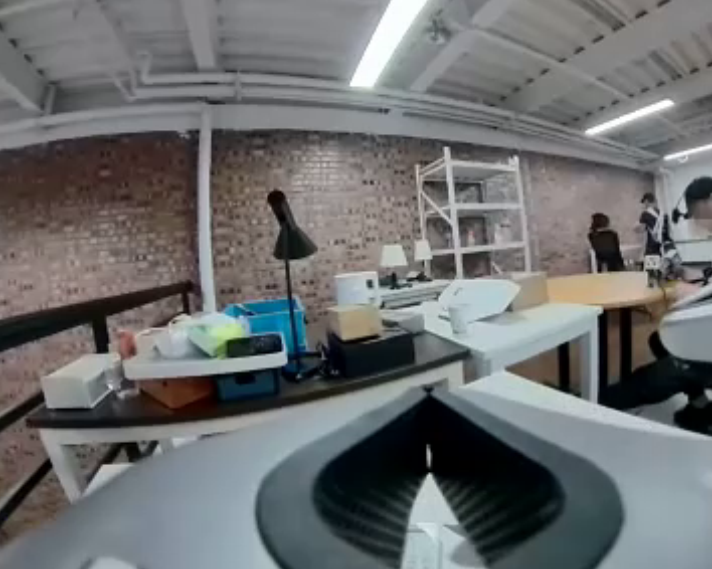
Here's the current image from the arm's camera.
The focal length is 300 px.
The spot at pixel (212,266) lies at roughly 2.58 metres from the camera.
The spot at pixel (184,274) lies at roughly 2.63 metres from the camera.
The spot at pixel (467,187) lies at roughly 3.22 metres from the camera.
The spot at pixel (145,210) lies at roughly 2.49 metres from the camera.
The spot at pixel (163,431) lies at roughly 0.64 metres from the camera.
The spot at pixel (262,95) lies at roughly 2.33 metres from the camera.
